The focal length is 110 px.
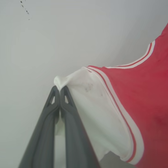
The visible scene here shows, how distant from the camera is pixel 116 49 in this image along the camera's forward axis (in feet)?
1.45

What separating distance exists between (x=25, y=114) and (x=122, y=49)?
0.44 metres

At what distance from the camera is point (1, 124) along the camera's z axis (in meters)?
0.37

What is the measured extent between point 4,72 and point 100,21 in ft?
1.16

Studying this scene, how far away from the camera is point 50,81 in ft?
1.28

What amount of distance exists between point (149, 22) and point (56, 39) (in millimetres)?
362

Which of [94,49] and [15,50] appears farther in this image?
[94,49]

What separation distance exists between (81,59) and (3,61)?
253mm

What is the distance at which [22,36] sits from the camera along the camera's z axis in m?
0.31

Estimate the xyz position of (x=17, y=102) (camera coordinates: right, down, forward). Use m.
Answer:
(-0.233, 0.067, 0.369)

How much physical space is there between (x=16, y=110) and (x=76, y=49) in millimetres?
303

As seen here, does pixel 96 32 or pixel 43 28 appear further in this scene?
pixel 96 32

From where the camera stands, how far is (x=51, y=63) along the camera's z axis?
36.7 centimetres

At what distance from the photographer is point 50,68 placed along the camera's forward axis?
0.37 metres

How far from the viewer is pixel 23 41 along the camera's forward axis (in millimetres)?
312

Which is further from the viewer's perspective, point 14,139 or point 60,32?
point 14,139

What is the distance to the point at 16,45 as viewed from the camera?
1.010 feet

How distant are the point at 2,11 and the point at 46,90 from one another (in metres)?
0.28

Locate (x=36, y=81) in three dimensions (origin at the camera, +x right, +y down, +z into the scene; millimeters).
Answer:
(-160, -9, 370)

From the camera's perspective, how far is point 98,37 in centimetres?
39.9

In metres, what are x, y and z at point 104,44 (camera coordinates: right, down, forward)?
(0.071, -0.142, 0.416)
